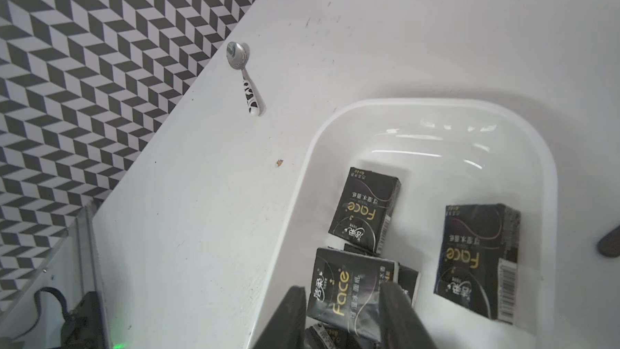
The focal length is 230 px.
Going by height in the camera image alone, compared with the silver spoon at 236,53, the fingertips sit lower.
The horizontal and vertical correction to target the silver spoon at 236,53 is 15.6 centimetres to the left and 5.8 centimetres up.
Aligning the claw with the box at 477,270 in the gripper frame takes 9.5 centimetres to the right and 3.8 centimetres down.
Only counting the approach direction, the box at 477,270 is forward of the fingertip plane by 4.0 centimetres.
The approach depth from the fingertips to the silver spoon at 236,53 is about 38.1 centimetres.
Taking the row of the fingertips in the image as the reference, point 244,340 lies below it.
